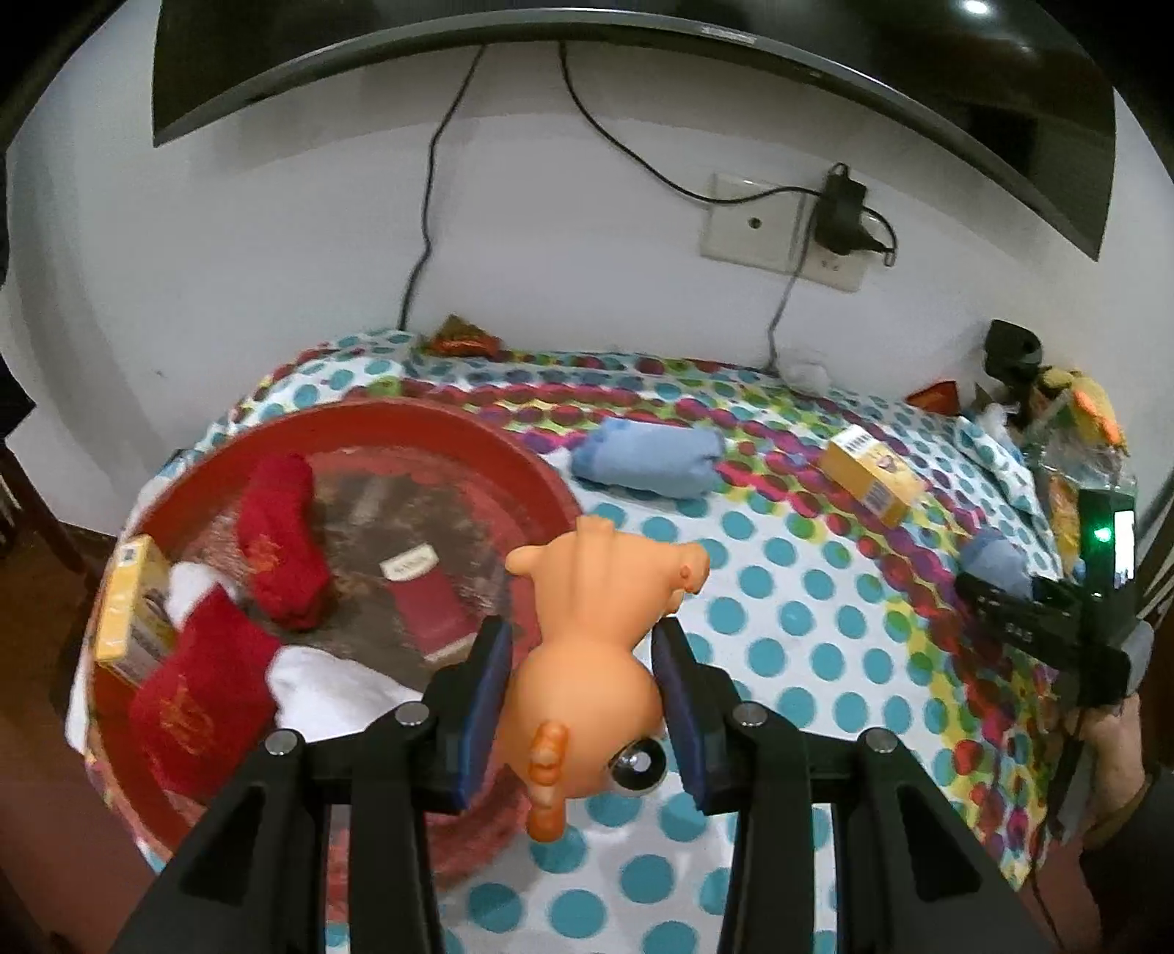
If the orange rubber pig toy started tipping sideways toward the white sock located at (331, 690), which side of the orange rubber pig toy, right or left as the camera sees it, would need a brace?
left
After a left-right flip of the picture, where would the orange rubber pig toy sit relative to the white sock located at (331, 690): left or right?
left
If the camera moved only as far as the rolled blue sock located at (646, 459) is away, would it still fall short of the orange rubber pig toy?
no
